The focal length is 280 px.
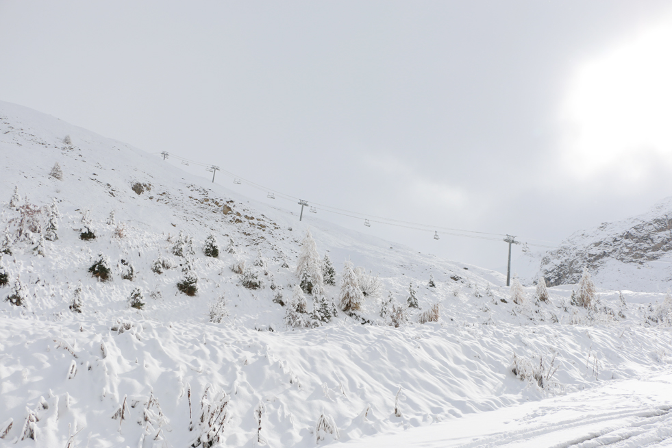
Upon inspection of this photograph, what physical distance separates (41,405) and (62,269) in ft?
36.8

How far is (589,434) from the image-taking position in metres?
3.59

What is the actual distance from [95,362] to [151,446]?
1889 mm

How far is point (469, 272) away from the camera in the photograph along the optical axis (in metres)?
36.9

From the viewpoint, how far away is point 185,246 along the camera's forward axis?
58.2 ft

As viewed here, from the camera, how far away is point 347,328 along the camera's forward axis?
8001mm

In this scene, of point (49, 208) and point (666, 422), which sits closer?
point (666, 422)

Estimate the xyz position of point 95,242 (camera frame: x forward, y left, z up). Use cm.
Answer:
(1425, 1234, -98)

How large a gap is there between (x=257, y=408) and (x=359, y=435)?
1562 mm

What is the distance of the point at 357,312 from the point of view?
1622 cm

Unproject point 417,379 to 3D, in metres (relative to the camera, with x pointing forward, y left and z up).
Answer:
(5.89, -1.73, -3.31)

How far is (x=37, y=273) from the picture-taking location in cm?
1068

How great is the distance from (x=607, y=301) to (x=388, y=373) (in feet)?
91.5

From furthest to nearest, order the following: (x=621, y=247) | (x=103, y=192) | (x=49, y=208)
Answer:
1. (x=621, y=247)
2. (x=103, y=192)
3. (x=49, y=208)

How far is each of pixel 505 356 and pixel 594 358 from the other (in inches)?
111

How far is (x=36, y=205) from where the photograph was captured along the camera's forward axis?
14.8m

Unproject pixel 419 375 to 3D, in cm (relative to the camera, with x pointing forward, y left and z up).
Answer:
(606, -182, -331)

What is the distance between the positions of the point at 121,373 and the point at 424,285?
846 inches

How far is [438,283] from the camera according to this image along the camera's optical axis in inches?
961

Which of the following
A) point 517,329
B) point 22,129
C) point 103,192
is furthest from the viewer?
point 22,129

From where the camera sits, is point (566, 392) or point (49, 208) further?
point (49, 208)

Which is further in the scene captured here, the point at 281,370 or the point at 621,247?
the point at 621,247

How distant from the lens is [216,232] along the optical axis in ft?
83.7
